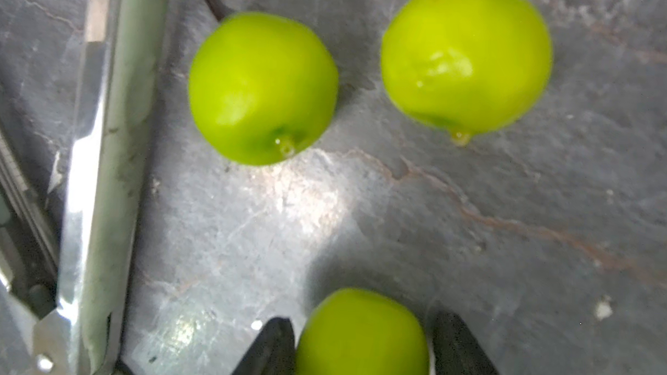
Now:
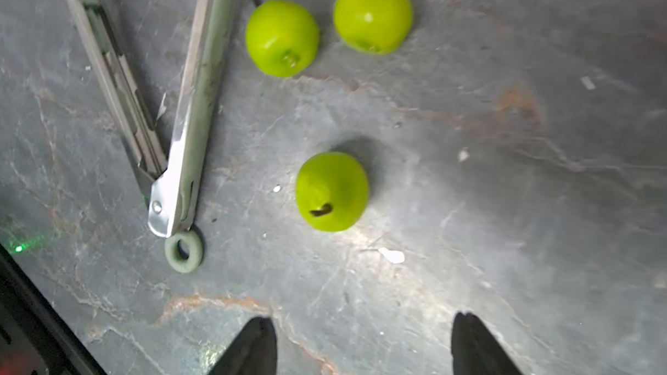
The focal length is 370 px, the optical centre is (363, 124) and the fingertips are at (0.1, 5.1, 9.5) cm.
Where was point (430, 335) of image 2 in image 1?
out of view
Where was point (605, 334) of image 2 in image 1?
out of view
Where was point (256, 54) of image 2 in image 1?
[213, 133]
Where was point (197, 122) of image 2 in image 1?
[108, 227]
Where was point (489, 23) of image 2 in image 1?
out of view
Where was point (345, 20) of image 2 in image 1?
[407, 71]
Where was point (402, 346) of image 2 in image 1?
out of view
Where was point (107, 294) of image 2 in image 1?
out of view
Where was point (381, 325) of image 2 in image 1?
out of view
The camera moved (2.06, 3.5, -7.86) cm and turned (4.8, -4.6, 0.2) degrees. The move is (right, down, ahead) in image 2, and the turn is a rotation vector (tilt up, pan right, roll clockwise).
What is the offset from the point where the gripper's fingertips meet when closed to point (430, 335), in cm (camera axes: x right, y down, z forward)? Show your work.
In image 1: out of view, so can't triangulate
Depth ≈ 16.7 cm
Right of the camera ≈ 3.0 cm
Down from the camera ≈ 8.9 cm
From the fingertips = (right, down, depth) - fingertips = (3.0, 8.9, 16.7) - (0.1, 5.1, 9.5) = (2.9, 3.8, 7.2) cm
Is that point where the fingertips would close? no
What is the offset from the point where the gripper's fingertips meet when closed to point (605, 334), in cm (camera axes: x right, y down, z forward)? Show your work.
In image 1: out of view, so can't triangulate
Depth ≈ 14.4 cm
Right of the camera ≈ 9.4 cm
Down from the camera ≈ 7.7 cm
From the fingertips = (right, down, depth) - fingertips = (9.4, 7.7, 14.4) - (0.1, 5.1, 9.5) = (9.3, 2.6, 4.9) cm
Is that point where the fingertips would close? no
